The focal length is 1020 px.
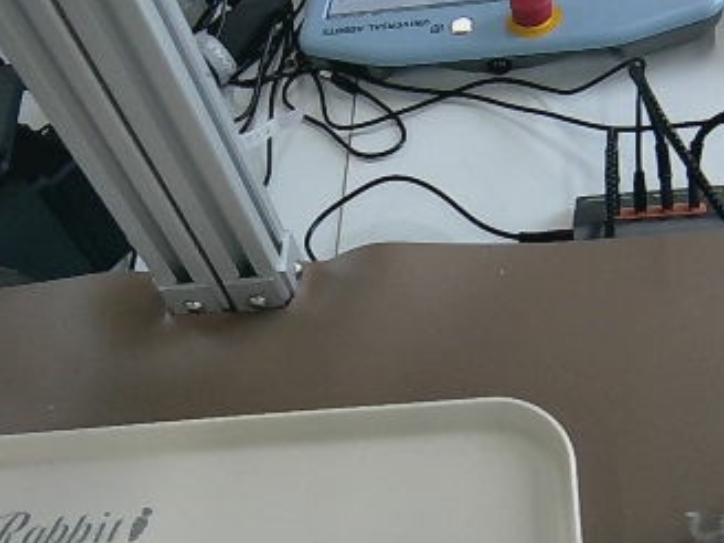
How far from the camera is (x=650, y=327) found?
0.45 metres

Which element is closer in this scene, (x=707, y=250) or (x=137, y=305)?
(x=707, y=250)

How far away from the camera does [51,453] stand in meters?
0.49

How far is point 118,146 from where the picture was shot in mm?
430

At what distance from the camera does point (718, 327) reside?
1.460ft

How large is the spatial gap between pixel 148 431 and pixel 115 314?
3.31 inches

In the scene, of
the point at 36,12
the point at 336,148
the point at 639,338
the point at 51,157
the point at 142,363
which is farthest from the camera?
the point at 336,148

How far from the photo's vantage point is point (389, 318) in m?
0.49

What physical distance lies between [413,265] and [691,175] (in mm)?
183

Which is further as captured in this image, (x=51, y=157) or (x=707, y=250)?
(x=51, y=157)

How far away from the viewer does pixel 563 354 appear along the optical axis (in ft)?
1.50

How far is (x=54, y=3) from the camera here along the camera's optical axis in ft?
1.25

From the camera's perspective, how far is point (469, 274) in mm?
495

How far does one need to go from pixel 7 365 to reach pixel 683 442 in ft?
1.11

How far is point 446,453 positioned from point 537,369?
2.25 inches

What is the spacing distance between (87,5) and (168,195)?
99 mm

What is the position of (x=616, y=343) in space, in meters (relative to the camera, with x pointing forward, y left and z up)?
(0.452, -0.114, -0.032)

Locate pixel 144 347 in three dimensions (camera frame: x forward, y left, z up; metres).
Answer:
(0.517, 0.109, -0.039)

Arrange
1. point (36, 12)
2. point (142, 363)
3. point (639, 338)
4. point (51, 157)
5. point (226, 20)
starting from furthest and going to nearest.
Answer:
point (226, 20) > point (51, 157) > point (142, 363) > point (639, 338) > point (36, 12)

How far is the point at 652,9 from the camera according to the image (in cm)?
68.8

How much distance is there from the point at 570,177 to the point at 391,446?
28.0cm

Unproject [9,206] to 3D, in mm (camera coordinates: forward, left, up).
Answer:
(605, 203, 37)

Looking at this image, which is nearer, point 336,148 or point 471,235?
point 471,235
